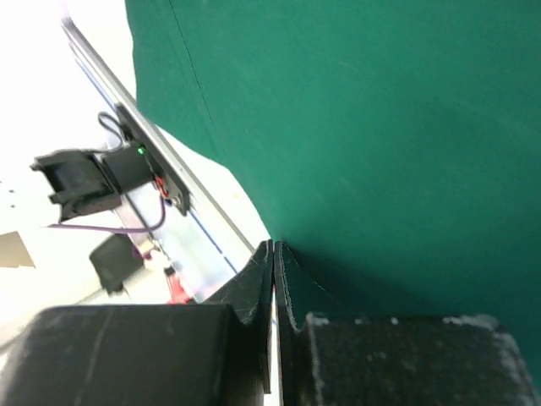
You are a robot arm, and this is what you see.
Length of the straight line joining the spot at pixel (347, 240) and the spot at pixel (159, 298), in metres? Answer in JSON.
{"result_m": 2.663}

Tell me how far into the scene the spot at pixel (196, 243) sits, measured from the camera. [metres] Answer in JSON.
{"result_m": 0.570}

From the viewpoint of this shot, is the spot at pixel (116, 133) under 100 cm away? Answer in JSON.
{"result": true}

